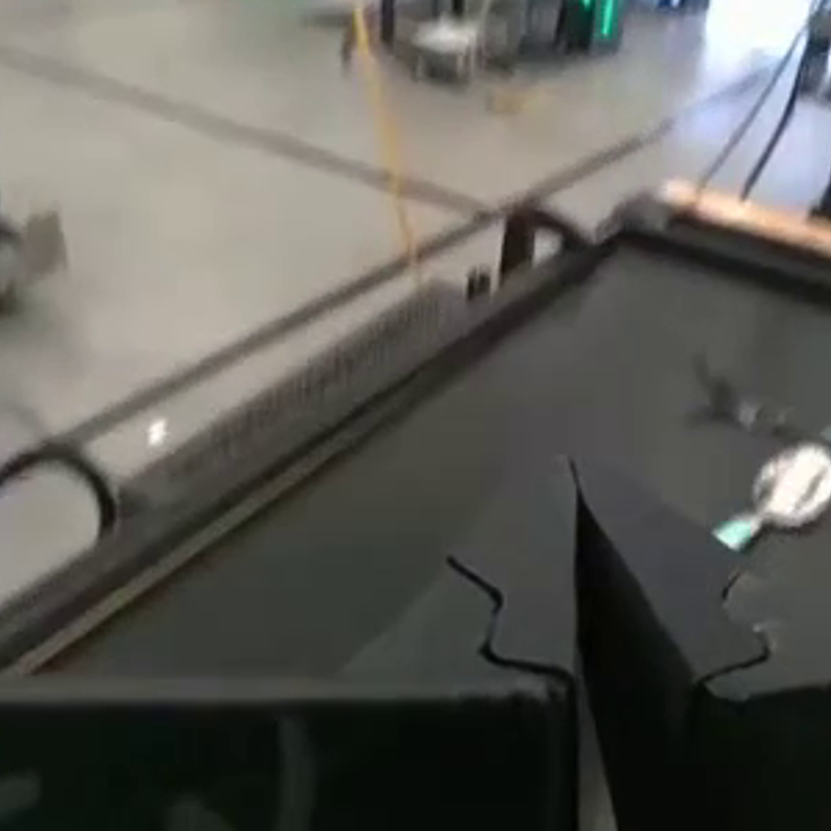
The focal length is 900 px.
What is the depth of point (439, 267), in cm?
262.9
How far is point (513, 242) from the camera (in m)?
0.780
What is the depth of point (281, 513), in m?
0.472
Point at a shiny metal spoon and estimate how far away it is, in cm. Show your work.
Location: (796, 483)
Edges: (756, 477), (805, 525)
Apparent size = √((805 - 756)² + (525 - 477)²) = 69 px
Physical size ≈ 3.7 cm
Distance from the camera = focal length × physical size / apparent size = 900 × 3.7 / 69 = 48.3 cm
